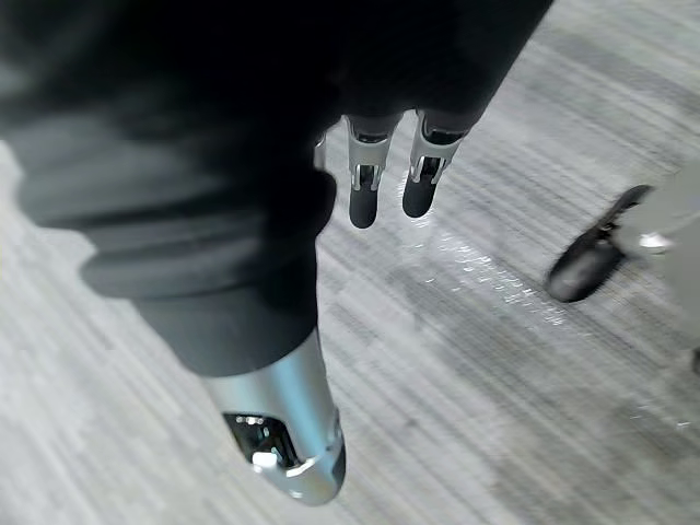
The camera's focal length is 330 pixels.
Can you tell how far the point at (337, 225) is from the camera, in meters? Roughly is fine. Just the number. 0.62
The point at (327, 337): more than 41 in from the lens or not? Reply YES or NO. NO
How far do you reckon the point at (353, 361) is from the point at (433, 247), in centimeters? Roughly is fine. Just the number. 25
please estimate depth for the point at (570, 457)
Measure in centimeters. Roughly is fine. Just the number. 51
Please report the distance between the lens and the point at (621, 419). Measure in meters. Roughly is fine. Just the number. 0.49
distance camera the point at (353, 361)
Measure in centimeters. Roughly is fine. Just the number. 62
